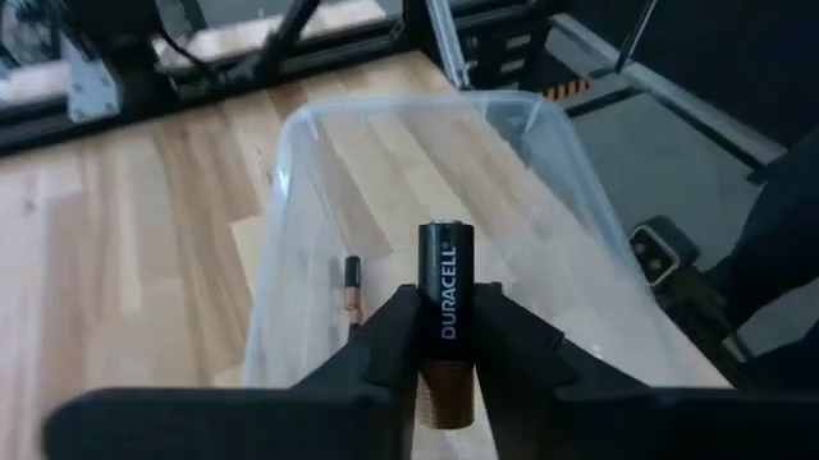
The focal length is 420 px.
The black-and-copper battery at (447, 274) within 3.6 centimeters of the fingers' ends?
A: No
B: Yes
B
